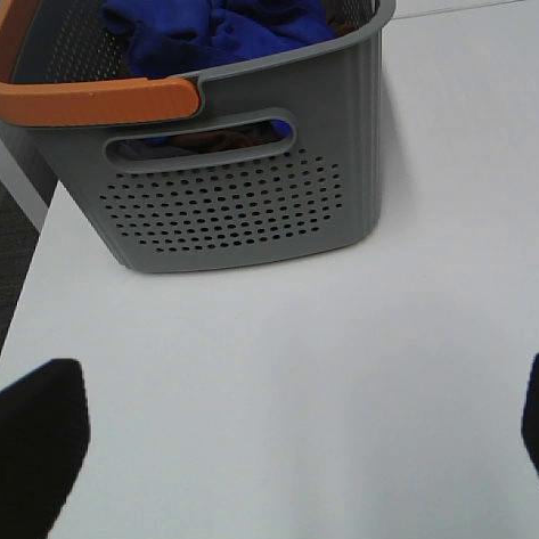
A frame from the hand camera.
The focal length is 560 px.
Fingertips: closer than 0.4 metres to the orange handle at (81,96)? Answer: Yes.
Measured only along the gripper's pointing direction, how far away from the fingertips is the grey basket at (241,194)? Answer: 0.280 metres from the fingertips.
Looking at this frame, should the TCP go left to align with the grey basket at (241,194)? Answer: Yes.
